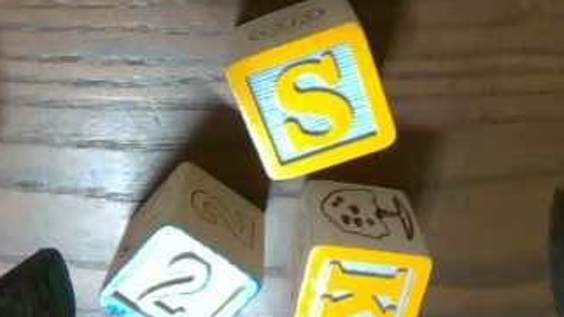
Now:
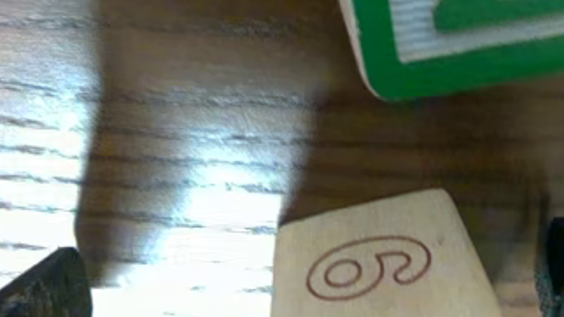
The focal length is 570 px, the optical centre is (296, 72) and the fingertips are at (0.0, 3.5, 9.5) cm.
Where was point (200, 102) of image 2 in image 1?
out of view
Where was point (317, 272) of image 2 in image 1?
[256, 33]
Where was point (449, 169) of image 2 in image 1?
out of view
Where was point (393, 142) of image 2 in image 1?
out of view
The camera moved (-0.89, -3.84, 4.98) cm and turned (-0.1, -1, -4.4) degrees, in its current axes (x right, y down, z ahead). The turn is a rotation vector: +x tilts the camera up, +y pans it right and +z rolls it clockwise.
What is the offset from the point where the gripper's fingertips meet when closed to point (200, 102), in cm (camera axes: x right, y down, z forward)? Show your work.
Same point in image 1: out of view, so can't triangulate
Depth by eye ≈ 8.9 cm
Right of the camera = (x - centre x) × depth / focal length = (200 - 296) × 8.9 / 570 = -1.5 cm
Down from the camera = (y - centre y) × depth / focal length = (102 - 72) × 8.9 / 570 = 0.5 cm
From the fingertips = (right, down, depth) - fingertips = (-1.5, 0.5, 8.9) - (0.0, 3.5, 9.5) = (-1.5, -3.0, -0.6) cm
Between the fingers? no
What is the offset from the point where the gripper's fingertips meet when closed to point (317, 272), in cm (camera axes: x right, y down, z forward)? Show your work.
Same point in image 1: (256, 33)
Lens distortion: small
With the camera's turn undone = (256, 33) rotated by (0.1, 1, 4.4) degrees = (269, 29)
Disparity in y = 29 - 272 = -243 px
Pixels from centre = 29 - 72 = -43 px
Depth = (focal length × move down - pixels from centre × move ahead) / disparity = (570 × (-3.84) - (-43) × 4.98) / (-243) = (-2188.8 - (-214.14)) / (-243) = -1974.66 / (-243) = 8.1 cm
Right of the camera = (x - centre x) × depth / focal length = (317 - 296) × 8.1 / 570 = 0.3 cm
Down from the camera = (y - centre y) × depth / focal length = (272 - 72) × 8.1 / 570 = 2.8 cm
From the fingertips = (right, down, depth) - fingertips = (0.3, 2.8, 8.1) - (0.0, 3.5, 9.5) = (0.3, -0.7, -1.4) cm
Between the fingers? maybe
